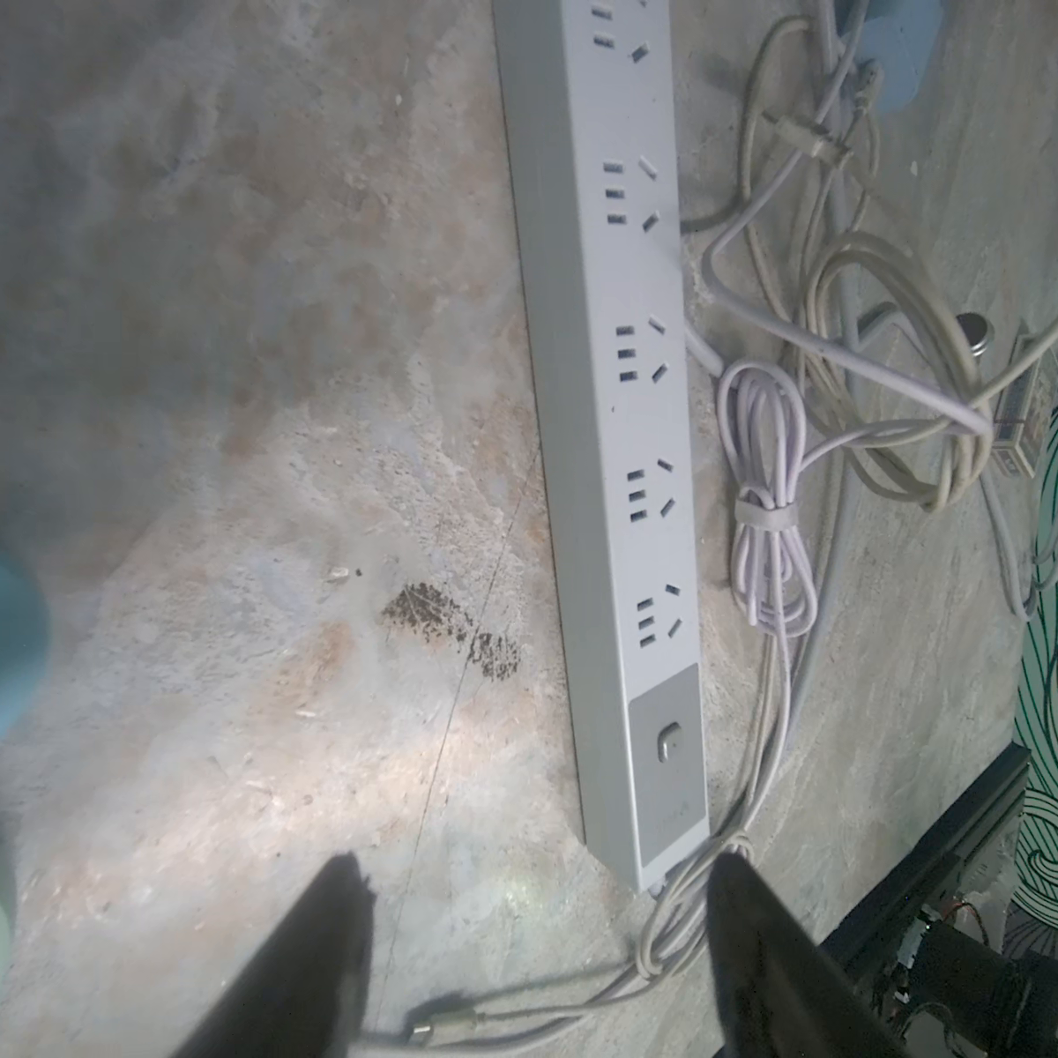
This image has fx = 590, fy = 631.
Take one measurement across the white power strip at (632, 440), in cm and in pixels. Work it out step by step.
Actual span ≈ 5.0 cm
Edge pixels: (542, 445), (688, 437)
Apparent span = √((688 − 542)² + (445 − 437)²) = 146 px
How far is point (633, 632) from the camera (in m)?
0.203
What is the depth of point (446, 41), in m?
0.171
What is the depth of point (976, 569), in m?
0.478
